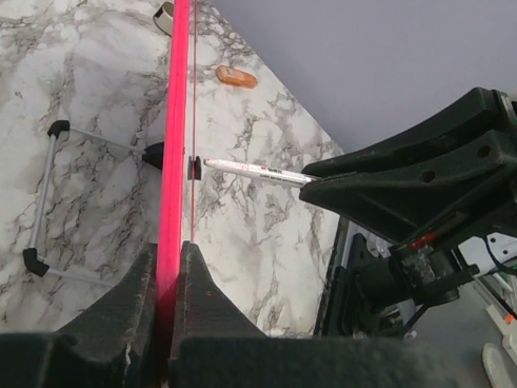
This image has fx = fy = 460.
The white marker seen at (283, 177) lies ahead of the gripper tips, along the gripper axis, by 13.3 centimeters.
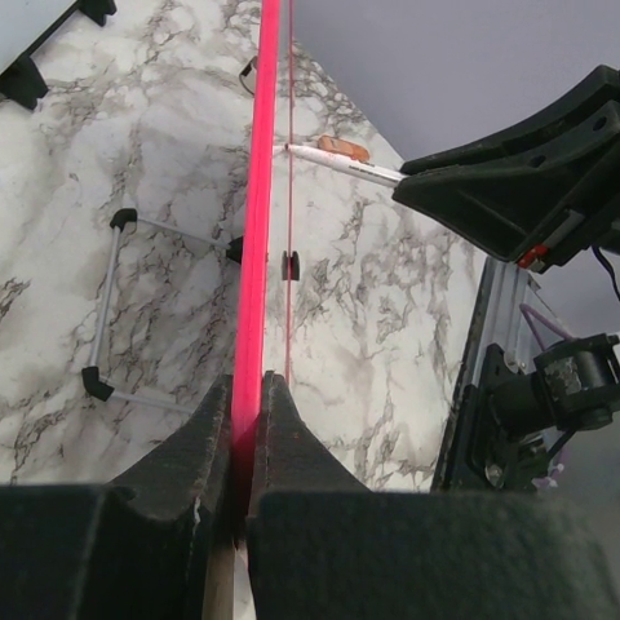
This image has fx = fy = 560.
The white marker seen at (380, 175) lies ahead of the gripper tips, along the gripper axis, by 20.3 centimeters.
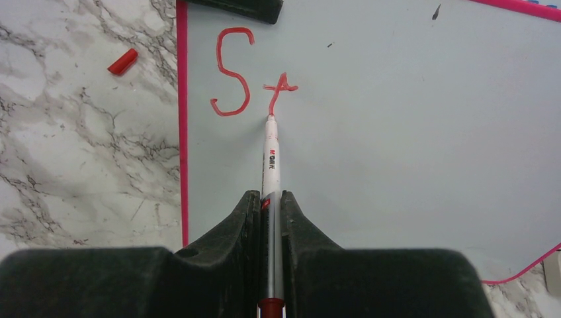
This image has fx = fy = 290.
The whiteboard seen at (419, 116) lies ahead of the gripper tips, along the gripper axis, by 7.4 centimeters.
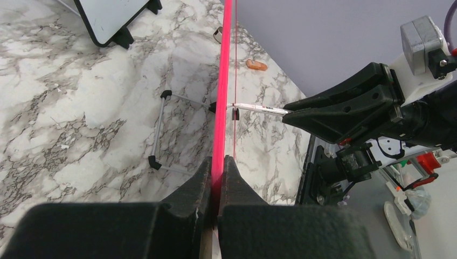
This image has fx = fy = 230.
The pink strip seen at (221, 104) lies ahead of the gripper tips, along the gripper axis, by 1.3 centimeters.
